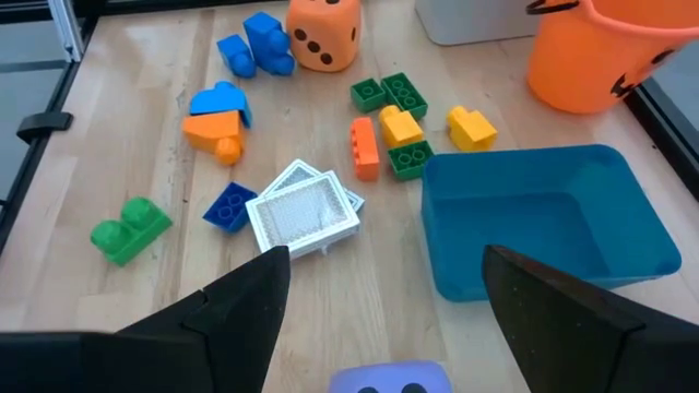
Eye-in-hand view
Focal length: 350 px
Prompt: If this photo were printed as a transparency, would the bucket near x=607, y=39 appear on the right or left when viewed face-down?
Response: left

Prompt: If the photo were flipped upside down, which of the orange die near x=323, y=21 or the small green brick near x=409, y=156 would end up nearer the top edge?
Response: the small green brick

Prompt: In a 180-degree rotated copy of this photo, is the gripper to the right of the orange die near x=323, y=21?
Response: no

